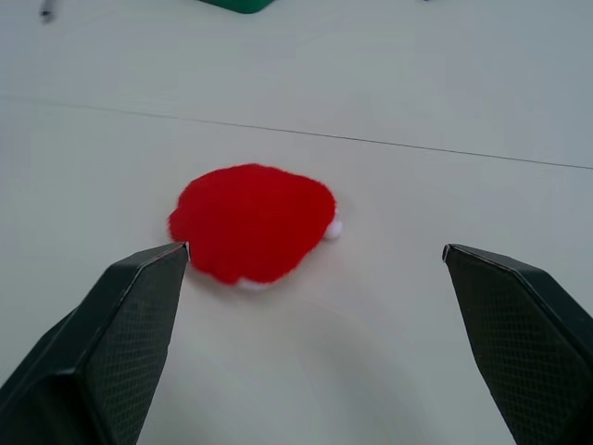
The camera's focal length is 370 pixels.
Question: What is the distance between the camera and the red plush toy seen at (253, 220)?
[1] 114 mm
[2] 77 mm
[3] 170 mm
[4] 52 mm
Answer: [3]

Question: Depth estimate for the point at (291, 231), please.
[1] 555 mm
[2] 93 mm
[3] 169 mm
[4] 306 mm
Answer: [3]

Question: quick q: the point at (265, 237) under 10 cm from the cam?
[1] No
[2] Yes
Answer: [1]

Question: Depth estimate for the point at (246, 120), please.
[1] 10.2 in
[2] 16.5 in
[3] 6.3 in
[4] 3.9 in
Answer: [1]

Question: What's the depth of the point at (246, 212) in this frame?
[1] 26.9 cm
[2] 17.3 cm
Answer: [2]

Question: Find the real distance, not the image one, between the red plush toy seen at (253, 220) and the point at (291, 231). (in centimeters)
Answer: 1.8 cm

